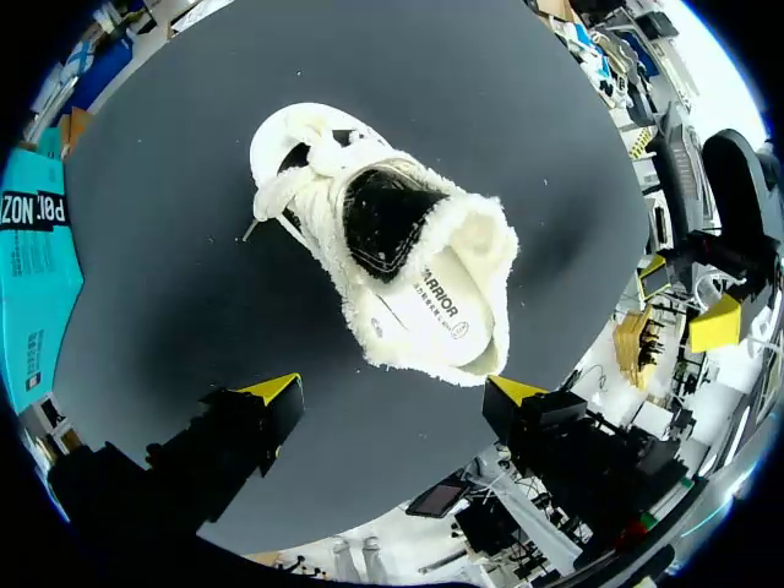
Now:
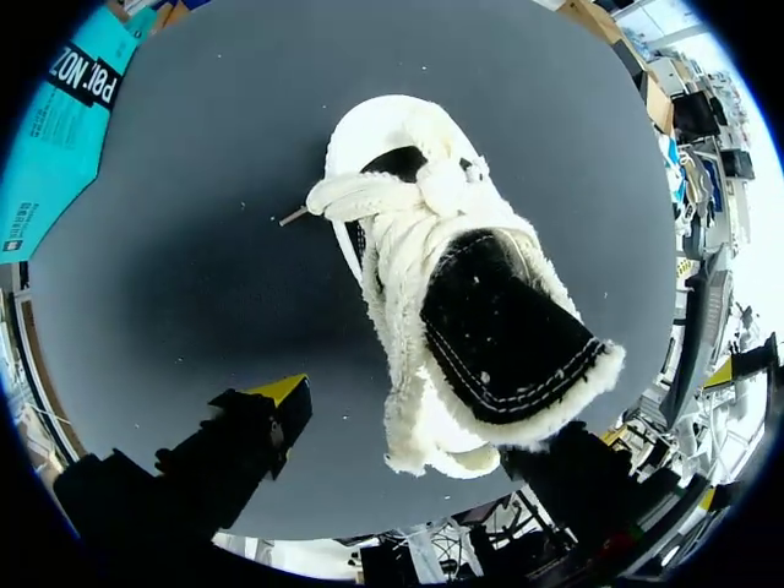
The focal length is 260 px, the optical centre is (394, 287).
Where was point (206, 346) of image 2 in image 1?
[226, 363]
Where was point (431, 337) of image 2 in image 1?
[356, 255]
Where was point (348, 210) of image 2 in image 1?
[277, 204]
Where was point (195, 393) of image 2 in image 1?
hidden
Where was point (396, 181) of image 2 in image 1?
[296, 170]
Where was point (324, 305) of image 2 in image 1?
[300, 285]
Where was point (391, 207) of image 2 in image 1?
[299, 187]
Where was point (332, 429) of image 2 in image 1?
[352, 388]
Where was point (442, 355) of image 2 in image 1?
[365, 262]
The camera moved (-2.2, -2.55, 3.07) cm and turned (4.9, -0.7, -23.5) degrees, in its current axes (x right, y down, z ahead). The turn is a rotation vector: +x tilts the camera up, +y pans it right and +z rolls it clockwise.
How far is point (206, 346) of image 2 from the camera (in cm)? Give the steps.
In image 1: (226, 363)
Lens distortion: too large to triangulate
Depth ≈ 15.1 cm
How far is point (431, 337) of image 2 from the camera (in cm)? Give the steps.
In image 1: (356, 255)
Lens distortion: small
With the camera's turn undone = (356, 255) rotated by (-4.9, 0.7, 23.5) degrees = (371, 265)
Parallax in y = 265 - 337 = -72 px
Pixels from centre = 265 - 287 = -22 px
Depth = (focal length * move down - pixels from centre * move ahead) / parallax = (260 * (-2.55) - (-22) * 3.07) / (-72) = (-663 - (-67.54)) / (-72) = -595.46 / (-72) = 8.3 cm
